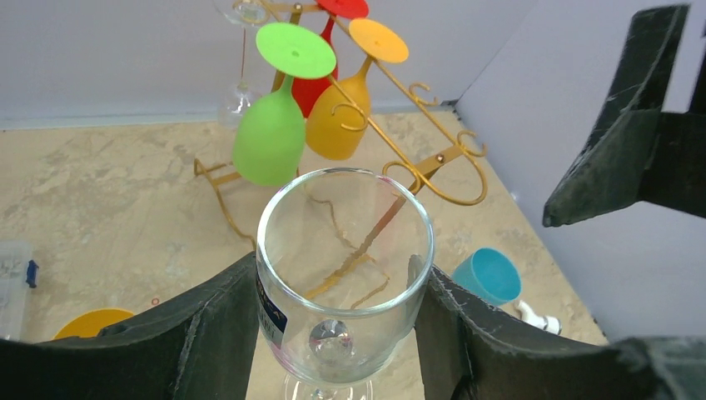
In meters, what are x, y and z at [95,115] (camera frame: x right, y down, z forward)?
(-0.450, -0.150, 0.604)

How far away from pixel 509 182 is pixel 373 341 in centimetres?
94.7

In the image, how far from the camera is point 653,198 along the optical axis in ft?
0.64

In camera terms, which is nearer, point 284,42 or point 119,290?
point 284,42

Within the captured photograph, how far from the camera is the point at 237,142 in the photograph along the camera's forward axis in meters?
0.41

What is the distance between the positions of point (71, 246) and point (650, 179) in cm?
61.9

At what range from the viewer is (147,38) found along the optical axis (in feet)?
1.78

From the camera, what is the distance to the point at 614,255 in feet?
2.49

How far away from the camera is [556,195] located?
168 mm

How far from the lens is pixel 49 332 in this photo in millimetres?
419

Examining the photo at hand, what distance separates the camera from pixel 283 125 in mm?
379

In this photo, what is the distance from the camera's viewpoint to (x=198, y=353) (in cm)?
8.2

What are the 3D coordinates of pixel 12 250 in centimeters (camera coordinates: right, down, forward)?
(-40.9, 5.6, 41.8)

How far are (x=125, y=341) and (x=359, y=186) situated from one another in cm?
8.1

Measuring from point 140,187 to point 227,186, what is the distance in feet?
0.43

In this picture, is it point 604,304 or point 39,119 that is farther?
point 604,304

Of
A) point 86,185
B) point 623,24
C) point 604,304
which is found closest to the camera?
point 86,185

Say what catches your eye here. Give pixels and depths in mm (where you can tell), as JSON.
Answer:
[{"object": "clear wine glass", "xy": [345, 250]}, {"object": "rack", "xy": [433, 162], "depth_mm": 324}]
